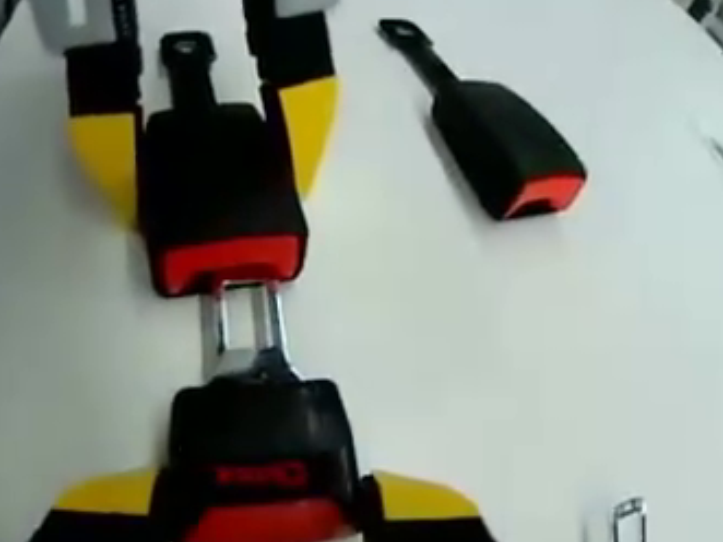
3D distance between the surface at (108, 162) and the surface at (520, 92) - 243 mm.
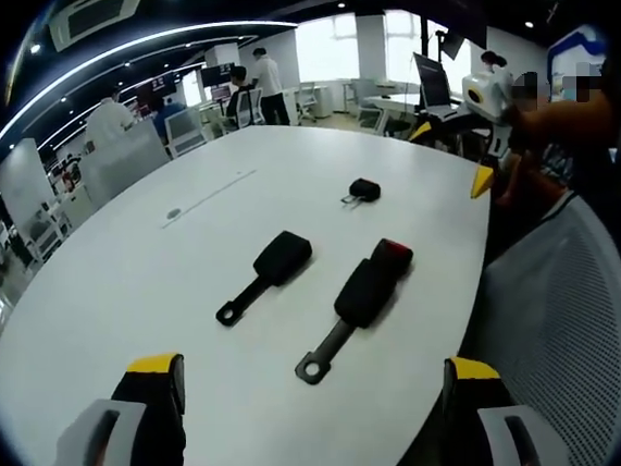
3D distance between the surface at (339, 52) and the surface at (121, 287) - 4924 mm.
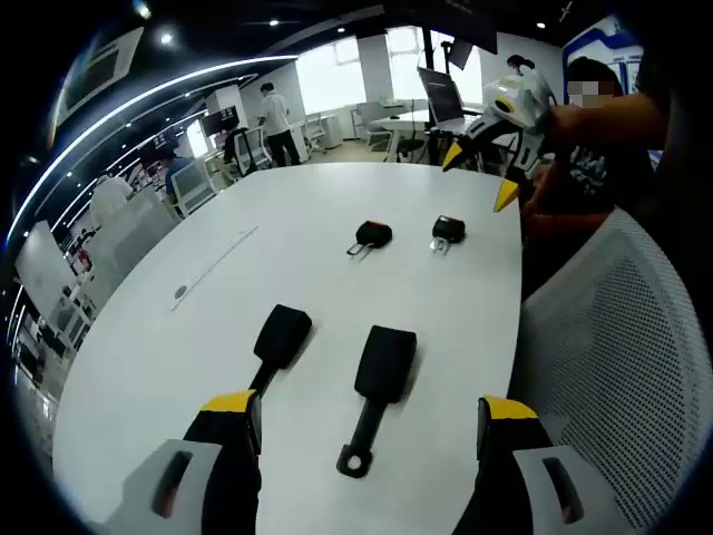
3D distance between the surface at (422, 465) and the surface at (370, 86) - 3687 mm.
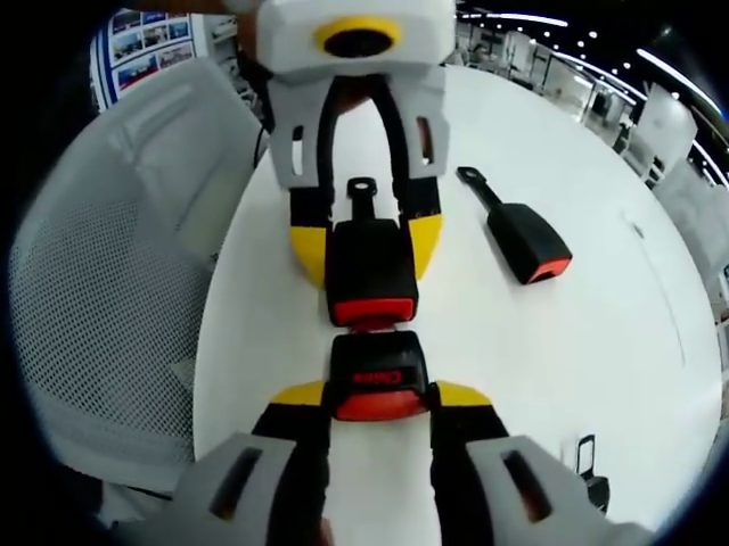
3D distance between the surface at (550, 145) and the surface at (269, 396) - 595 mm.
